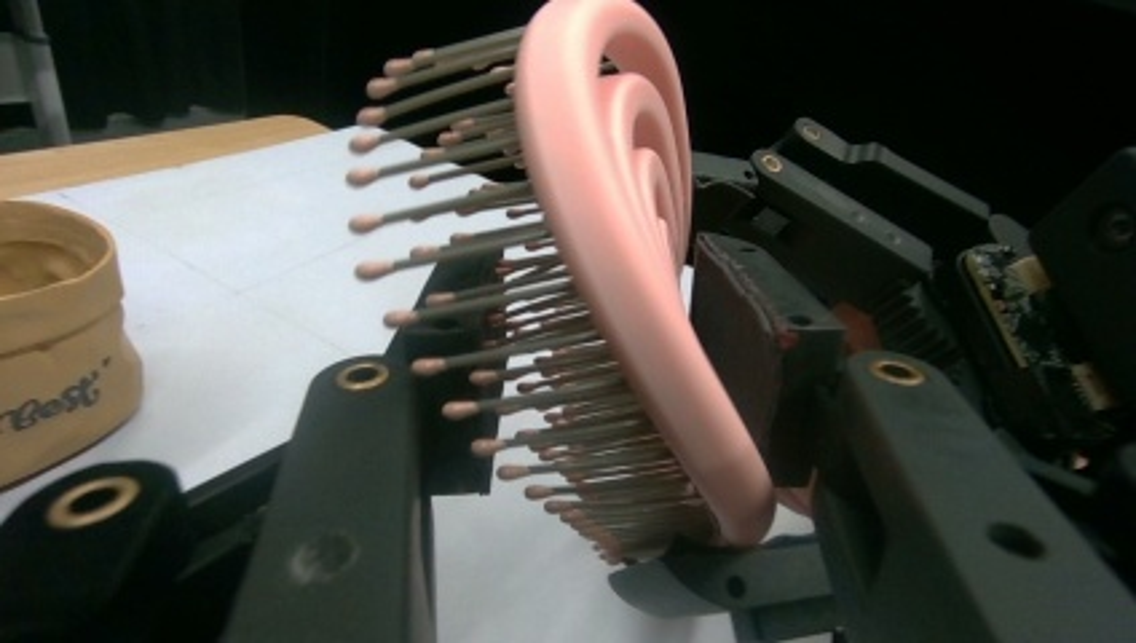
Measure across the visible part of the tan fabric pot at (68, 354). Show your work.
True size: about 9.1 cm
Opposite edges: (70, 454), (71, 212)
Size in pixels = sqrt((71 - 70)^2 + (454 - 212)^2) = 242 px
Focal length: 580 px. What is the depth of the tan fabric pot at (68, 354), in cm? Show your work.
Distance from the camera = focal length * true size / size in pixels = 580 * 9.1 / 242 = 21.8 cm
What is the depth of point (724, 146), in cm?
105.6
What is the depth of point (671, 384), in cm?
6.1
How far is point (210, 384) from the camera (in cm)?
27.0
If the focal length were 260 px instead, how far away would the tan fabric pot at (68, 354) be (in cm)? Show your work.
Distance from the camera = focal length * true size / size in pixels = 260 * 9.1 / 242 = 9.8 cm
